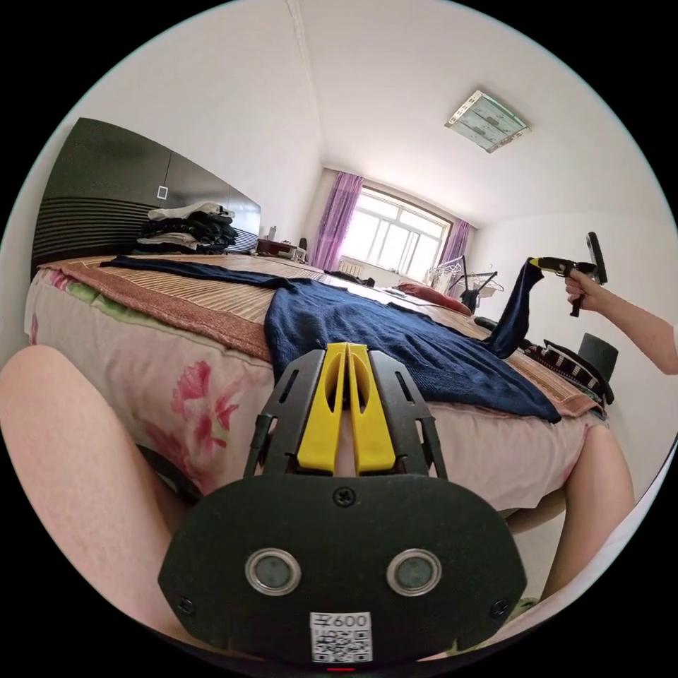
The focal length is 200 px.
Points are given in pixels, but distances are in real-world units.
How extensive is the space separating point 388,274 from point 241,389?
523.6cm

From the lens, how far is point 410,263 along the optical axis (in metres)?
4.873

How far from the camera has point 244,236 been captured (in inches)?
80.54

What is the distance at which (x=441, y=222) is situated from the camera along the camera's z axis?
4423mm

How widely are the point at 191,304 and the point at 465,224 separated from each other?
6157 millimetres

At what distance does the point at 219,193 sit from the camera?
1337 mm

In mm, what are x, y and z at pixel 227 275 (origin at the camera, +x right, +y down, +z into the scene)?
(-333, -203, 512)

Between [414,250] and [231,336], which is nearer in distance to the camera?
[231,336]

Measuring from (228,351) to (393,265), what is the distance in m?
5.375

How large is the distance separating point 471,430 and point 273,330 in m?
0.280

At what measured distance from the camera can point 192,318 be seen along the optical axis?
20.6 cm

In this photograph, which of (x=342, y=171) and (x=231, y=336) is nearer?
(x=231, y=336)

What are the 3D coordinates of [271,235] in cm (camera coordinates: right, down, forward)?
(-107.5, -168.7, 272.9)

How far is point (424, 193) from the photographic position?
12.262 ft

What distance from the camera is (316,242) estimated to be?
176.87 inches

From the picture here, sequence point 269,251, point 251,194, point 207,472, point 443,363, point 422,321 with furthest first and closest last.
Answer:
point 269,251
point 251,194
point 422,321
point 443,363
point 207,472

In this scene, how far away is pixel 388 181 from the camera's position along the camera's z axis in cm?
378.8

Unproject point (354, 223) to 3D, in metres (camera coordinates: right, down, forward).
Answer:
(0.352, -3.085, 4.568)

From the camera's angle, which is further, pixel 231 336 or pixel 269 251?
pixel 269 251

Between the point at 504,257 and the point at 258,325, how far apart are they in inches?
197.31

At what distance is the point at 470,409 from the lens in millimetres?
227

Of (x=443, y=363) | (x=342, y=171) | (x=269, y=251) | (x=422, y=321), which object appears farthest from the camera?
(x=342, y=171)

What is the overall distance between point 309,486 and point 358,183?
221.18 inches
